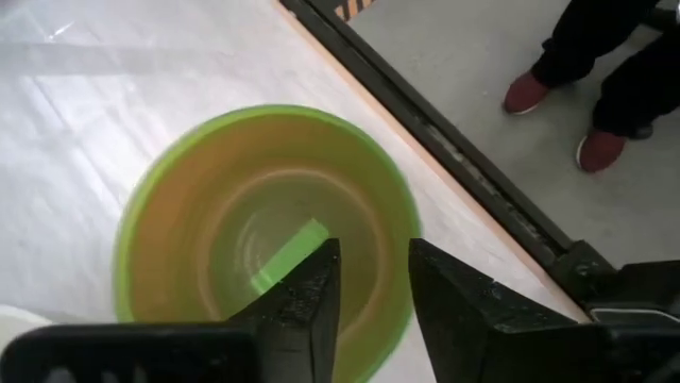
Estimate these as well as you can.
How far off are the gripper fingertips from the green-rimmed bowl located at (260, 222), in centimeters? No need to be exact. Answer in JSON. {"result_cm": 7}
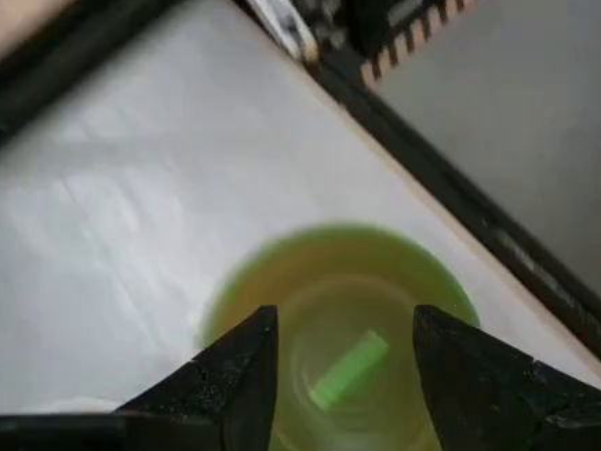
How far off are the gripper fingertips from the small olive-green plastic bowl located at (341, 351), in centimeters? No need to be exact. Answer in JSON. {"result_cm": 12}
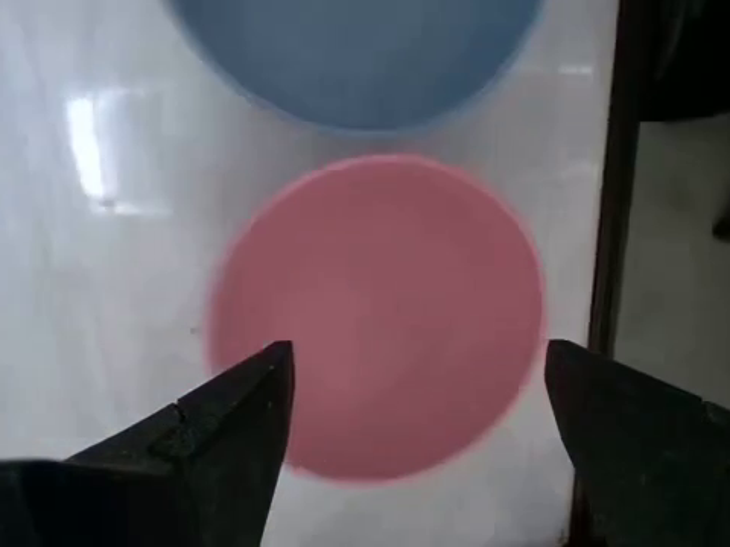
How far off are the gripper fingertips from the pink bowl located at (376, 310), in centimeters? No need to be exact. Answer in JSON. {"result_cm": 16}
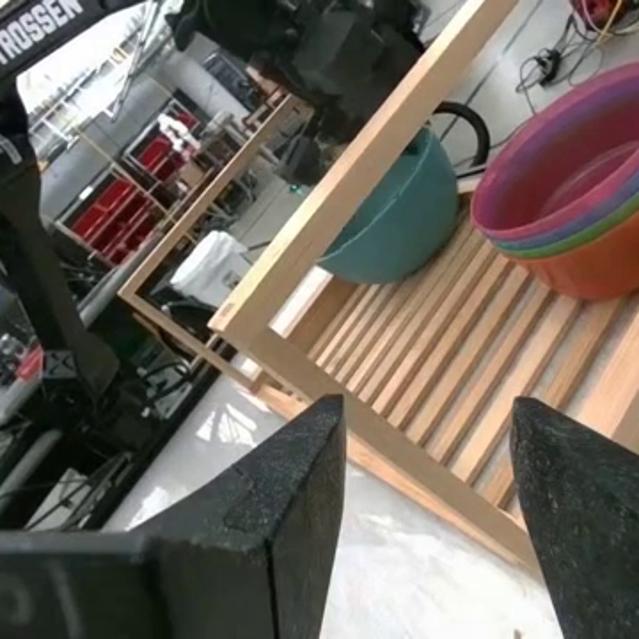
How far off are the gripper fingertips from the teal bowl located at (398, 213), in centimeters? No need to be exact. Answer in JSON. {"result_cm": 35}
